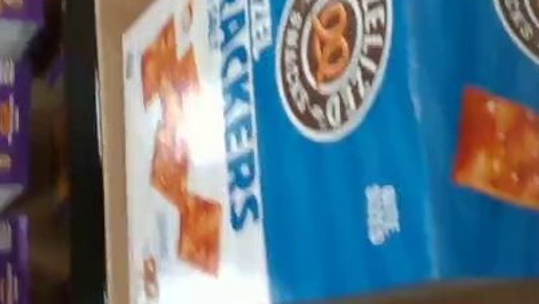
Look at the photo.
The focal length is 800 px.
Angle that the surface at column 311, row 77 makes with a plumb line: 4 deg
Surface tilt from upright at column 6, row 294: 89 deg
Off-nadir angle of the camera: 32 deg
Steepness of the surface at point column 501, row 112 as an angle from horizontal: 6 deg
